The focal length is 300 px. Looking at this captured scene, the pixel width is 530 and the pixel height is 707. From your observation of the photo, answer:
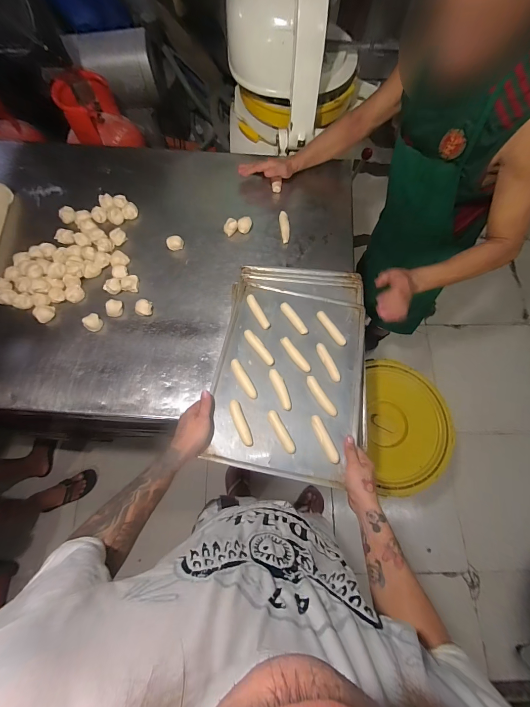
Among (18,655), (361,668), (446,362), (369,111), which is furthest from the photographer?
(446,362)

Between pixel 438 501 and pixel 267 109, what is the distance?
1.768 m

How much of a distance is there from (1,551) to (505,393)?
234.2cm

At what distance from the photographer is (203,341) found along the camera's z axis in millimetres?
790

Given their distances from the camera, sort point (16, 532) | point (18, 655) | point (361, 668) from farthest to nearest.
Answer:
point (16, 532) > point (361, 668) > point (18, 655)

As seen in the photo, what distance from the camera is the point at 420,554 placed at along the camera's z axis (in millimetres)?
1355

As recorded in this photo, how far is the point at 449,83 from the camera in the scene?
1.827ft

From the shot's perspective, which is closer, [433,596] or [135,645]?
[135,645]

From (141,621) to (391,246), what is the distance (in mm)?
983

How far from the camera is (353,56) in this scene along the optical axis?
3.037 feet

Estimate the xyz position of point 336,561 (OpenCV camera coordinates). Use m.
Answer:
(0.102, 0.299, 0.432)

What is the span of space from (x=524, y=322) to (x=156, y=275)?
1.880 meters

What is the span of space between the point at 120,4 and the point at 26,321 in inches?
56.34

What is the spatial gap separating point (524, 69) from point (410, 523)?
1550mm

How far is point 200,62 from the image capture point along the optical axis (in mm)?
1493

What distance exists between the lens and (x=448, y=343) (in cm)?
157.3

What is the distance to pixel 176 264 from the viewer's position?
0.858m

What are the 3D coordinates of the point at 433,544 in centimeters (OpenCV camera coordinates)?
(75.9, 85.9, 135.1)

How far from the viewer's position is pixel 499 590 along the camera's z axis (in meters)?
1.243

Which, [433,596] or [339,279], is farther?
[433,596]

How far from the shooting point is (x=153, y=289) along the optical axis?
0.831 metres

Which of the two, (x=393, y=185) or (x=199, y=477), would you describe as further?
(x=199, y=477)

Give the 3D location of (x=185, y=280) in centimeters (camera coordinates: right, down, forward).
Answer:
(-22.3, -20.6, 84.7)
